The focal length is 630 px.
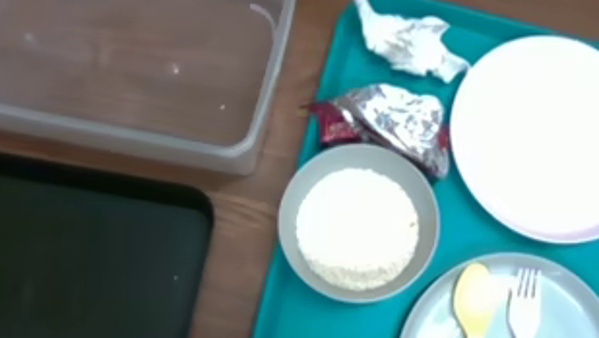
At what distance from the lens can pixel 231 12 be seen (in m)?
0.57

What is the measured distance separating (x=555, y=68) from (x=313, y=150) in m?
0.23

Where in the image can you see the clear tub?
(55, 20)

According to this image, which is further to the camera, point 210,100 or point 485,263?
point 210,100

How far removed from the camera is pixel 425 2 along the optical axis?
21.95 inches

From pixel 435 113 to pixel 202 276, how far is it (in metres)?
0.23

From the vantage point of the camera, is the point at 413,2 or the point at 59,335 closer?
the point at 59,335

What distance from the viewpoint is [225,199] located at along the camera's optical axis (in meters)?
0.53

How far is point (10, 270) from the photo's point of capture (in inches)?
20.47

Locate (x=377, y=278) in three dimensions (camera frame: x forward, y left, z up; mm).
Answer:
(490, -62, -86)

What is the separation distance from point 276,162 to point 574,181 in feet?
0.84

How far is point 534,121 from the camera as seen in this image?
52.9cm

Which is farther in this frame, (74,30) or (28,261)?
(74,30)

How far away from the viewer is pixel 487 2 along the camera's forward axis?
0.57m

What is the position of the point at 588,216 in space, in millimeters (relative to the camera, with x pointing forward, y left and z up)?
(501, -244, -40)

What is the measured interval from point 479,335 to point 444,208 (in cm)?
10.7

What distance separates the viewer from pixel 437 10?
558 mm

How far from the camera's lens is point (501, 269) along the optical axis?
0.49 m
